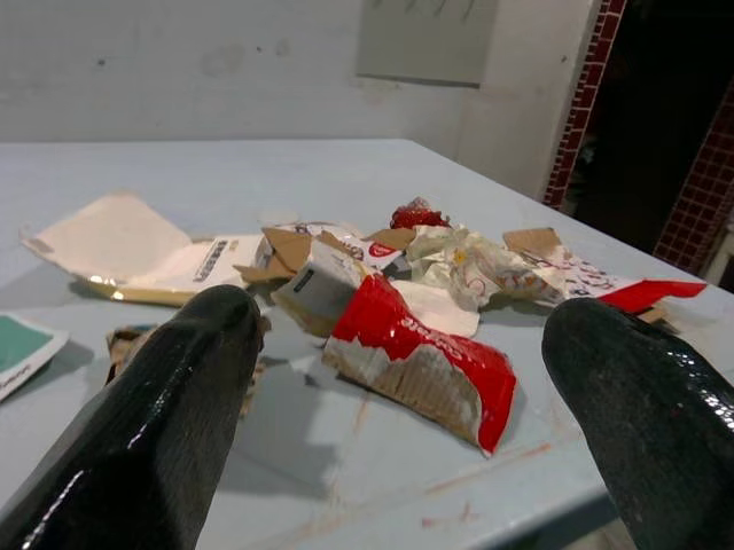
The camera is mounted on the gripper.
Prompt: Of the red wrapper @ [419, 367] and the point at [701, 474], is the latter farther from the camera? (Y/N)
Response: N

